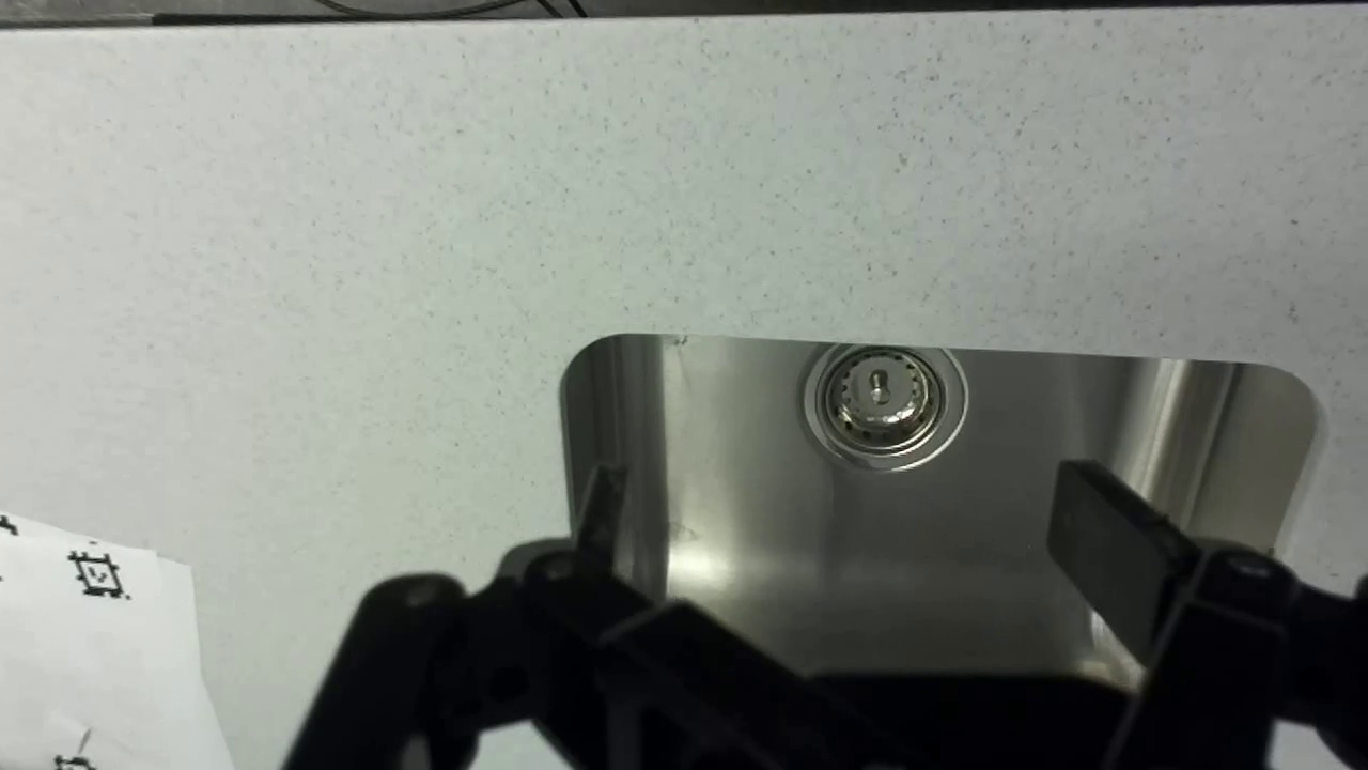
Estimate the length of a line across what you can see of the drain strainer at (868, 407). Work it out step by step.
Physical size ≈ 11.5 cm
Opposite edges: (806, 407), (964, 407)
Apparent size = 964 - 806 = 158 px
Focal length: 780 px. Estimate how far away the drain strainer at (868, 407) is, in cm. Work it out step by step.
Depth = focal length · physical size / apparent size = 780 · 11.5 / 158 = 56.8 cm
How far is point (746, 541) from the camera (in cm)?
64.6
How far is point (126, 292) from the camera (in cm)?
45.1
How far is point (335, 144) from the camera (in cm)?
39.1
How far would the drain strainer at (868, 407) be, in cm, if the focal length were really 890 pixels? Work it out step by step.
Depth = focal length · physical size / apparent size = 890 · 11.5 / 158 = 64.8 cm
